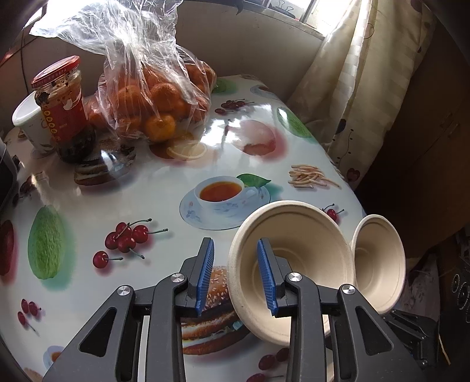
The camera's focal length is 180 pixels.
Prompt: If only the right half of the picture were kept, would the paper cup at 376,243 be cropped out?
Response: no

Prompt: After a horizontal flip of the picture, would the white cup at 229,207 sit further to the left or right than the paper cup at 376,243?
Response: right

